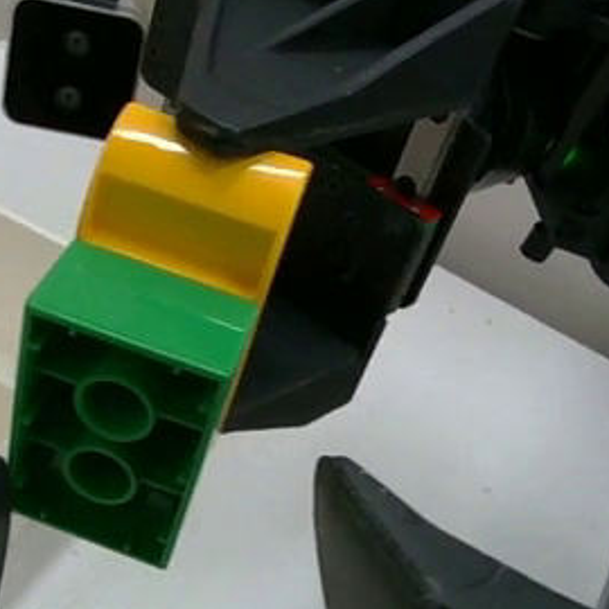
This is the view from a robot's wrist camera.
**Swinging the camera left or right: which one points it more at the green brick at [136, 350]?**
left

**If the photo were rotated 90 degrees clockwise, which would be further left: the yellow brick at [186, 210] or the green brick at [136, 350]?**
the green brick

